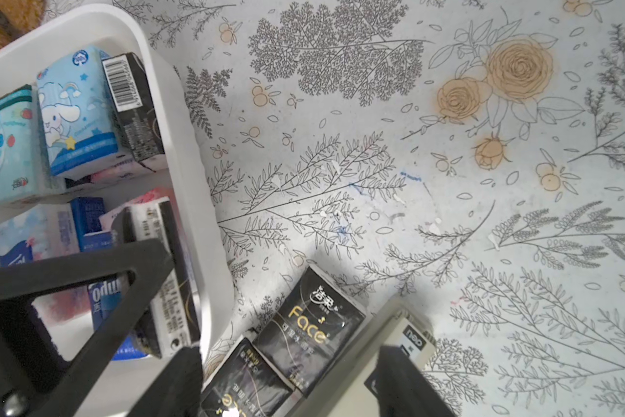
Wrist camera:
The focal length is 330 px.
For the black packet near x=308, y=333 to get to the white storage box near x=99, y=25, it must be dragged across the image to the left.
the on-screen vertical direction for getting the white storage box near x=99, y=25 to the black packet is down
